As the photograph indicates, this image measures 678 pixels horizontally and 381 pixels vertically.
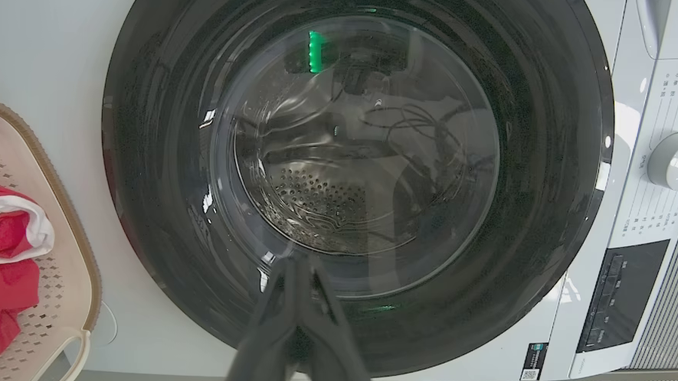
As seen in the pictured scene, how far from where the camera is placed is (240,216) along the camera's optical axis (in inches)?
15.94

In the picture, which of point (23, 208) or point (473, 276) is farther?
point (473, 276)

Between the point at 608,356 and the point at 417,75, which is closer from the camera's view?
the point at 417,75

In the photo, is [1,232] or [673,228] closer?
[1,232]

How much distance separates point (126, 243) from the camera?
408mm

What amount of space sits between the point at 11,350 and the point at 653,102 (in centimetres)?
65.5

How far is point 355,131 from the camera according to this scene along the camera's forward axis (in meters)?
0.369

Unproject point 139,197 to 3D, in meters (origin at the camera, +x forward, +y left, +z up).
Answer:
(0.343, 0.192, -0.006)

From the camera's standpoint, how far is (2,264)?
31.3cm

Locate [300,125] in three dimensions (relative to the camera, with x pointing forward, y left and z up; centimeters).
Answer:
(37.1, 3.8, 6.4)

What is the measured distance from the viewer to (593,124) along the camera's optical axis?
11.62 inches

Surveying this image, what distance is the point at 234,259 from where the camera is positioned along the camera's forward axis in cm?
39.1

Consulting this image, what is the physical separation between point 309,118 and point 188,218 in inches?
6.15

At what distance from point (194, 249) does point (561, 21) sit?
0.371 metres

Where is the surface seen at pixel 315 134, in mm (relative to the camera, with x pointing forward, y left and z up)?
(374, 24, 56)

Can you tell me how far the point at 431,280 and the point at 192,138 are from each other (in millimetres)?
278

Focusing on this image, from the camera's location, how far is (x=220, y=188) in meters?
0.389

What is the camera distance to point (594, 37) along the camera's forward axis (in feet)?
0.926

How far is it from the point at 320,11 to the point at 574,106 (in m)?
0.209

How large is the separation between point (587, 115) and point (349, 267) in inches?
10.13

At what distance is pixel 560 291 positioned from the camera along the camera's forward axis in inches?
15.88
